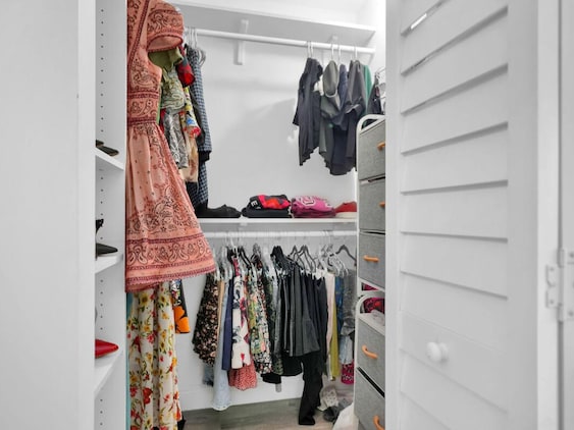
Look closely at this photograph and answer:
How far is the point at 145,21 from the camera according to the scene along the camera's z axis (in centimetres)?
118

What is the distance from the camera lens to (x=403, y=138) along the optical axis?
103 centimetres

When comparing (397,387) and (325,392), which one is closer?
(397,387)

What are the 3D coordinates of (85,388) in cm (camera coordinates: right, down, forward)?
(-37, 32, 70)

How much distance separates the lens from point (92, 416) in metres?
0.75

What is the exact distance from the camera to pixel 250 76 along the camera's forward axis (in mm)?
2568

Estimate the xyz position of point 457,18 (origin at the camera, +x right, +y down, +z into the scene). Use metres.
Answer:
(0.36, -0.42, 0.78)

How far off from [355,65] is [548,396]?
2037mm

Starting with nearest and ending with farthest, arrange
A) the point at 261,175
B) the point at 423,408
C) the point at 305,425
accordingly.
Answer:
the point at 423,408 → the point at 305,425 → the point at 261,175

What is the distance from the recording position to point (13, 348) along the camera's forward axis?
2.00ft

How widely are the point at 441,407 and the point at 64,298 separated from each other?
2.65 ft

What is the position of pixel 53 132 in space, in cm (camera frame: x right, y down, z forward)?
(-39, -14, 63)

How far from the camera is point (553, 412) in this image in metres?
0.59

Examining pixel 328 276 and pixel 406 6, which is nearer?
pixel 406 6

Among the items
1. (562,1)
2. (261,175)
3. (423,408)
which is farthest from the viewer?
(261,175)

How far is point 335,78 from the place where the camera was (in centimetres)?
223

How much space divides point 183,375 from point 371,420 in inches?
57.6

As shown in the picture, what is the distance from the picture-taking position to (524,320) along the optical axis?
1.97ft

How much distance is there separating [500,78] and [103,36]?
104 cm

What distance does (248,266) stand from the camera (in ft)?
7.48

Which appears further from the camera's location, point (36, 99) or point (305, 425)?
point (305, 425)

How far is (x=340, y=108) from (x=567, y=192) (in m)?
1.76

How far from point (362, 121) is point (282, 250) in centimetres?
116
